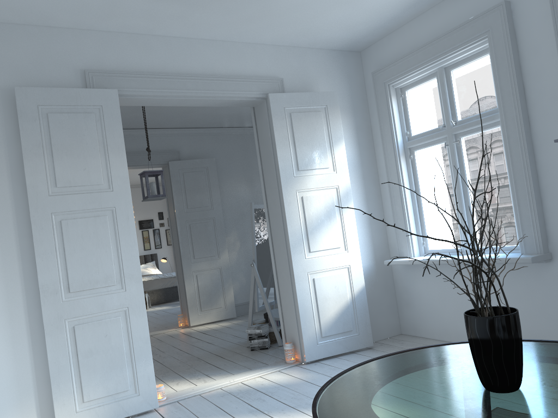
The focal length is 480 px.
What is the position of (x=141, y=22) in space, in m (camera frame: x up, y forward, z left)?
(1.44, 3.54, 1.00)

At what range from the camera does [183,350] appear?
17.5ft

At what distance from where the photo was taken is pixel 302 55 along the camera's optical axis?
445 centimetres

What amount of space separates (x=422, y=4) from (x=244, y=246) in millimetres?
4372

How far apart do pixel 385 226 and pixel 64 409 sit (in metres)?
3.15

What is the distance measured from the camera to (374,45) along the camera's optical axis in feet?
15.1

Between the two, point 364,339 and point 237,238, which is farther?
point 237,238

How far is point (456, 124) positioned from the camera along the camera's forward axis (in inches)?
156

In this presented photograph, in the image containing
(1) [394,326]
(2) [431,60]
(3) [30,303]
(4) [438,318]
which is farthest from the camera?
(1) [394,326]

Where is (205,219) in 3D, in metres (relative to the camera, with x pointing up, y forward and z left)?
(-0.02, 6.91, 1.05)

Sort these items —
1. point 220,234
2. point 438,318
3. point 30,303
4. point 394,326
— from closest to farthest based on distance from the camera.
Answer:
point 30,303 < point 438,318 < point 394,326 < point 220,234

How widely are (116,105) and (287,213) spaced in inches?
63.0

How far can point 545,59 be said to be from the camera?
3.22 m

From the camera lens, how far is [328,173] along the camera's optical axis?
431 centimetres

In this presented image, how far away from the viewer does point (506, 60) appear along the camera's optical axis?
340 centimetres

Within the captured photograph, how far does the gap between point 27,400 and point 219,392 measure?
1309mm

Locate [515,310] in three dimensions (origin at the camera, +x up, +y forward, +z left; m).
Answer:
(-0.32, 1.69, -0.83)

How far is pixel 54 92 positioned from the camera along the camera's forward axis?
3.32 m

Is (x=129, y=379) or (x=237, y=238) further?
(x=237, y=238)

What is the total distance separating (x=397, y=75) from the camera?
14.2ft

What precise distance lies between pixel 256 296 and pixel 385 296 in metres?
1.31

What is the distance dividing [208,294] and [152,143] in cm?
228

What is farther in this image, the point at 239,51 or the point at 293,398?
the point at 239,51
